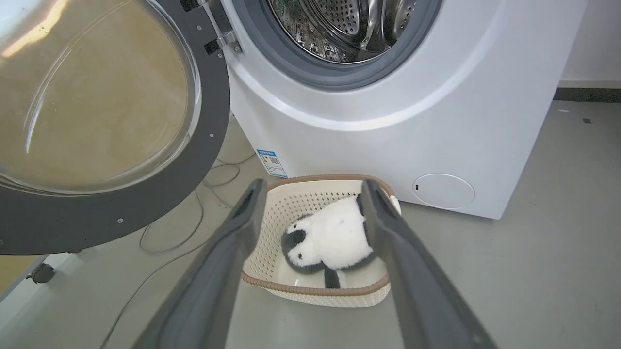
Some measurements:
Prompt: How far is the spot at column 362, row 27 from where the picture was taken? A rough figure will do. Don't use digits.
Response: seventy centimetres

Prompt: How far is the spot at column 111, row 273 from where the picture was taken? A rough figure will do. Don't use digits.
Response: seventy-one centimetres

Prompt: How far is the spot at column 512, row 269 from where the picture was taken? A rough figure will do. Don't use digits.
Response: forty-three centimetres

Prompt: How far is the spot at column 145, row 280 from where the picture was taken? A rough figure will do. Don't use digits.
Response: sixty-six centimetres

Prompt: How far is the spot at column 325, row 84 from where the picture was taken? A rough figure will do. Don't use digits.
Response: forty-six centimetres

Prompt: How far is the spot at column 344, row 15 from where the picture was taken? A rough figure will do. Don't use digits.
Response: sixty-eight centimetres

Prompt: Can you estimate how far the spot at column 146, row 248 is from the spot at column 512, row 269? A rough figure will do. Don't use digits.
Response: ninety-six centimetres

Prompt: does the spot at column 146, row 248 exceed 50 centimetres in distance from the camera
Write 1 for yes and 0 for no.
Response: 1

